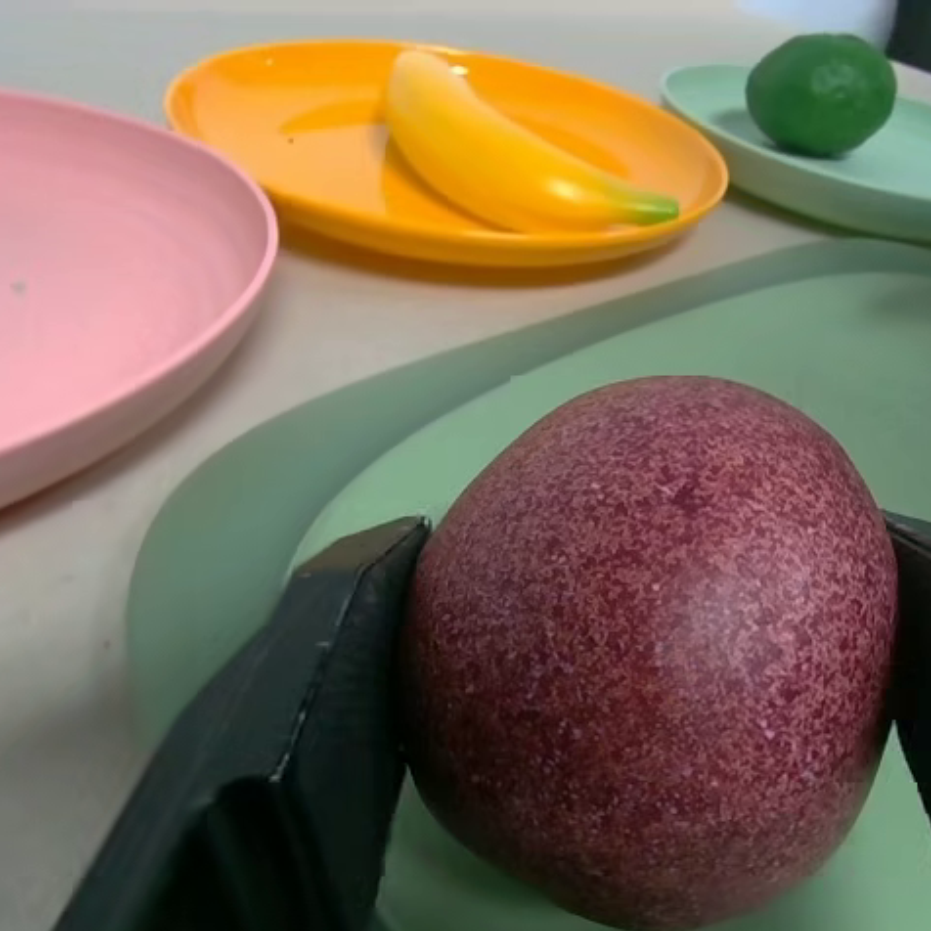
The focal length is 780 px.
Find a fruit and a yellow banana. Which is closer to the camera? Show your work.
Fruit: at (648, 630), depth ≈ 6.9 cm
Yellow banana: at (509, 177), depth ≈ 24.4 cm
Comparison: 6.9 < 24.4
Answer: fruit
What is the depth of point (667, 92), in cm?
35.7
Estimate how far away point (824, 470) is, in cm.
8.4
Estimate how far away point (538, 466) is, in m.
0.082
